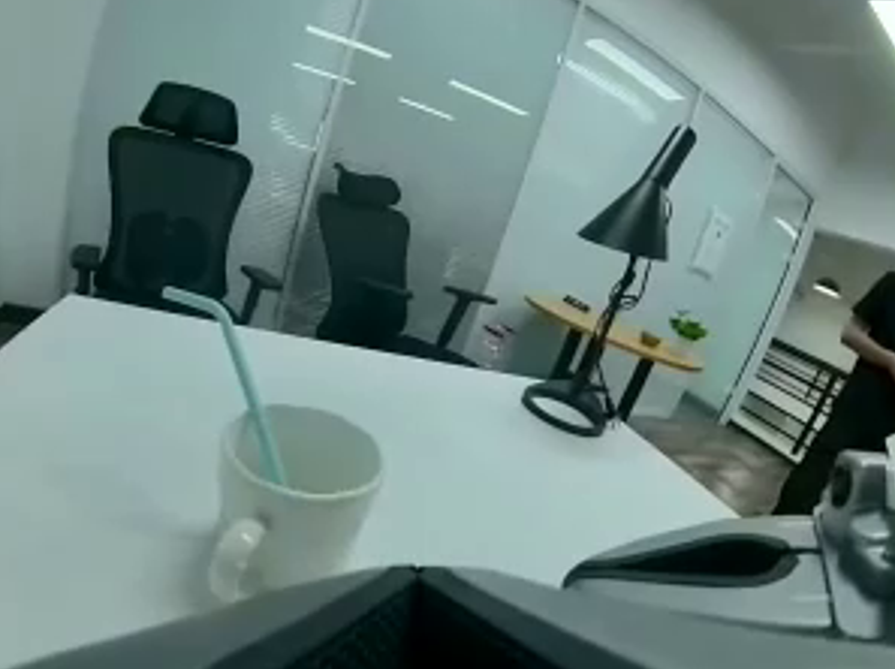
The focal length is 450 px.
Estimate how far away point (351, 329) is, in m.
1.718
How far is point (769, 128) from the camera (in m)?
2.600
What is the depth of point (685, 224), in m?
2.618
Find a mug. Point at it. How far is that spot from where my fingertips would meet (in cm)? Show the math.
Where the fingertips would meet: pixel (437, 548), depth ≈ 11.0 cm
Mug: pixel (293, 531), depth ≈ 22.2 cm
Ahead = object depth - fingertip depth = 22.2 - 11.0 = 11.2 cm
Right of the fingertips ≈ -6.6 cm
Down from the fingertips ≈ 4.7 cm
Total distance = √(ahead² + right² + down²) = √(11.2² + (-6.6)² + 4.7²) = 13.8 cm
